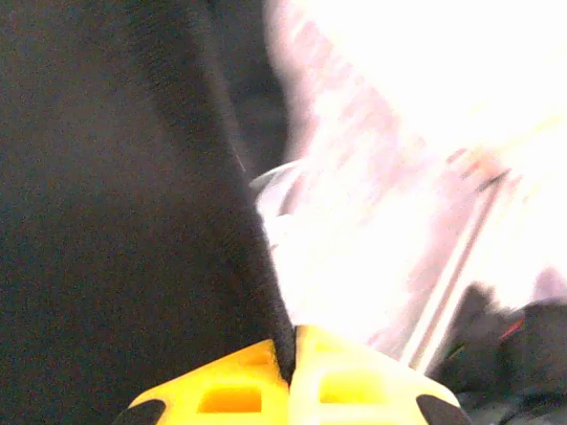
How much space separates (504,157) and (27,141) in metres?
0.580

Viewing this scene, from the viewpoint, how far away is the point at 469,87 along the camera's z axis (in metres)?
0.550

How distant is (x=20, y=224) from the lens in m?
0.220

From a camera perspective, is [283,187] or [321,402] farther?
[283,187]

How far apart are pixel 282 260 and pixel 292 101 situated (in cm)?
17.9

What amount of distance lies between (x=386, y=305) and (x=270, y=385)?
35.7cm

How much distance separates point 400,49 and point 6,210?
52.4 cm

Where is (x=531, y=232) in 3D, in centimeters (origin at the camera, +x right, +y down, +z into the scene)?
(34.3, 2.8, 56.5)

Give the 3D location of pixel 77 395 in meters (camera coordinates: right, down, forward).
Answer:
(-0.108, 0.096, 0.219)

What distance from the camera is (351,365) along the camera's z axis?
7.5 cm

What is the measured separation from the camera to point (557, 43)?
463mm

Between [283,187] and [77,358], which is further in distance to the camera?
[283,187]

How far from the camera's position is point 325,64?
495 millimetres

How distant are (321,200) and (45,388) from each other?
276 mm

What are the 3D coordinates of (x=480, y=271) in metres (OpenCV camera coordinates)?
(0.234, 0.070, 0.488)

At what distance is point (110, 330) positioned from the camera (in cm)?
21.9

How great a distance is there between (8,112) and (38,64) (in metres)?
0.031

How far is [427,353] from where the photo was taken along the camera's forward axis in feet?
1.339

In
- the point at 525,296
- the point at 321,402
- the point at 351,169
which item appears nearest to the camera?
the point at 321,402

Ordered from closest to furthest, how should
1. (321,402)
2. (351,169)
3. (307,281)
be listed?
(321,402)
(307,281)
(351,169)

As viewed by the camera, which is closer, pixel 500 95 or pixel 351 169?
pixel 351 169

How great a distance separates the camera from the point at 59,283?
219mm

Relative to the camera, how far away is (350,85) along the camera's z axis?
0.502 meters
